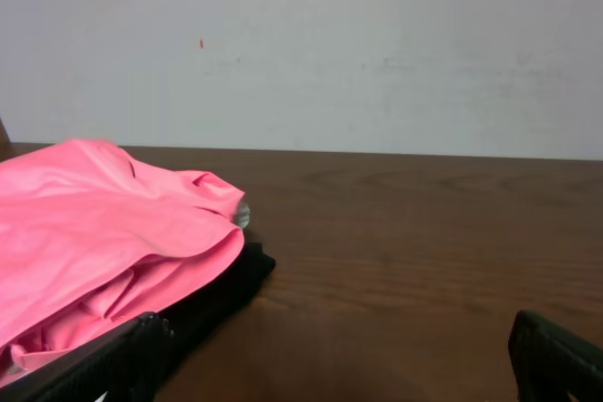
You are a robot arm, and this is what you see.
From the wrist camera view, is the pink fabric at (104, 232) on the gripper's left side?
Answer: yep
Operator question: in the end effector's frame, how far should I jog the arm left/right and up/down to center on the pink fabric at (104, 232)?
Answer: left 14.2 centimeters / down 4.5 centimeters
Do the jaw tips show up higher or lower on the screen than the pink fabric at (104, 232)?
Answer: lower
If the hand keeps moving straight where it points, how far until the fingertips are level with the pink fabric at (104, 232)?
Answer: 12.3 centimeters
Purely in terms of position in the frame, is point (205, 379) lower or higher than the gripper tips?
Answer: lower
